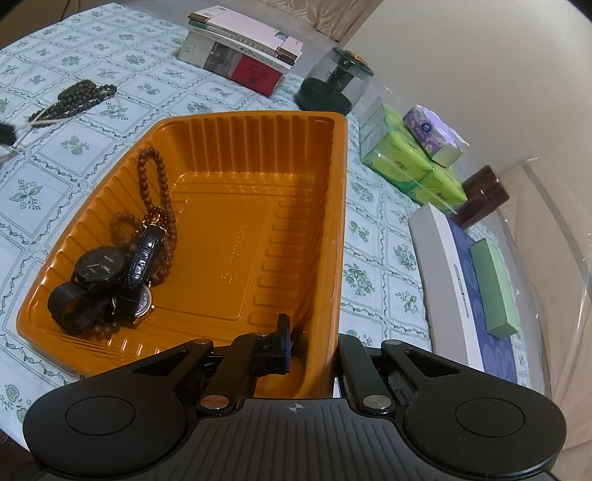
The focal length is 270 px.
### Depth estimate for the spot at pixel [109, 224], please. Report lengths in cm. A rough figure will do. Number only.
20

### From this vantage point, how far off is the spot at pixel [282, 268] (cm)? A rough figure will do. Number only.
21

### Check whether the distance from the camera to the spot at pixel [238, 187] exceeds 13 cm.
yes

### For this image, determine the depth of the spot at pixel [473, 76]. Report lengths in cm. A rough figure will do. Number only.
95

### How far does the camera sit from the spot at pixel [528, 237] (cm)? A rough figure will do. Number only.
106

### Let me know the depth of the spot at pixel [494, 96]. Report lengths in cm. A rough figure will do. Number only.
99

### What is the depth value of the spot at pixel [521, 279] (cm)? A rough figure will do. Number only.
95

